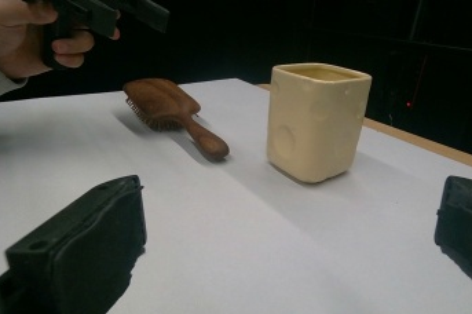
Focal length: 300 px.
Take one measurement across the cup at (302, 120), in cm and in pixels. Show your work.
Actual size ≈ 9.8 cm
Edge pixels: (268, 113), (360, 132)
Size in pixels = √((360 − 268)² + (132 − 113)²) = 94 px
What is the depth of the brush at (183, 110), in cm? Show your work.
Actual size ≈ 5.7 cm
Edge pixels: (167, 130), (193, 99)
Size in pixels = √((193 − 167)² + (130 − 99)²) = 40 px
Depth = focal length × actual size / size in pixels = 300 × 5.7 / 40 = 42.8 cm
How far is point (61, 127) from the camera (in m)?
0.41
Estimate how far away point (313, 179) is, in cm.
31.0
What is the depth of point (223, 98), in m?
0.58
